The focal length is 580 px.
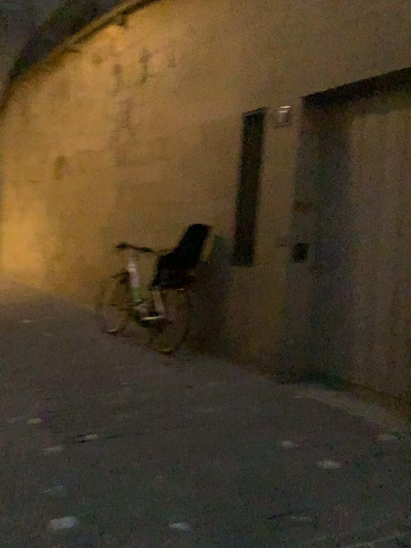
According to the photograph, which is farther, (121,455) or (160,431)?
(160,431)

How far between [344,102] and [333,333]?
1812 mm

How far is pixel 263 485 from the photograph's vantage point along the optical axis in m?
2.98

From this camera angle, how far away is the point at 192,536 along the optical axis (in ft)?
8.12

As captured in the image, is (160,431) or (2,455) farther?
(160,431)

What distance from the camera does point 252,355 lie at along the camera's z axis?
5.00m

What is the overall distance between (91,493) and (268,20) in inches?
157

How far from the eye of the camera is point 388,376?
419 cm

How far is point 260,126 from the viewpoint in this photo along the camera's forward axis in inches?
194

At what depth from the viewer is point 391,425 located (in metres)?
3.90

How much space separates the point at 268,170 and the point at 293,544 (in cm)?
318

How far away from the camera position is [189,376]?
4960 millimetres

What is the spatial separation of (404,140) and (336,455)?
219cm

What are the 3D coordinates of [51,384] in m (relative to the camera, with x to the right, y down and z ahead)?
(-1.24, 0.89, 4.62)

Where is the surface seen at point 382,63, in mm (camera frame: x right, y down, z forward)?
(1196, -1417, 3919)

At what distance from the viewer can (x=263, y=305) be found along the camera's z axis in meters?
4.91

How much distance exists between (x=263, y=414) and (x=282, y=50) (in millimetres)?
2910

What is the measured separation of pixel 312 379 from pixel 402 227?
1.53 m

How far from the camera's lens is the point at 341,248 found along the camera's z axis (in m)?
4.56

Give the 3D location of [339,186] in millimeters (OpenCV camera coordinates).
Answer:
(1052, -689, 4567)
